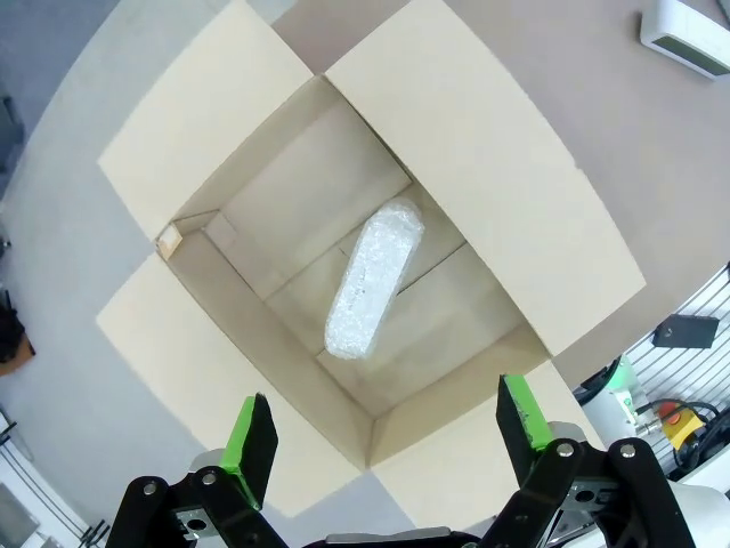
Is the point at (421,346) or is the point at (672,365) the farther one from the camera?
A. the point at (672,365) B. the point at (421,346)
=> A
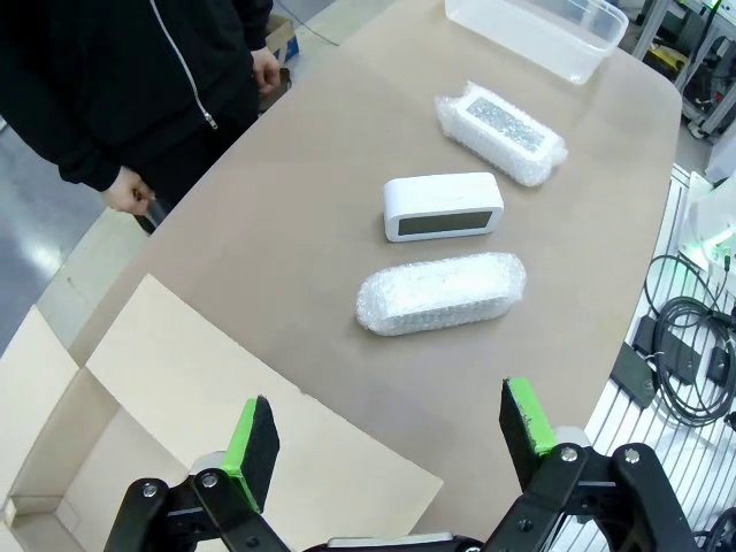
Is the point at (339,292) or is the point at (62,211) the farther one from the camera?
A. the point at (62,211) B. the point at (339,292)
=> A
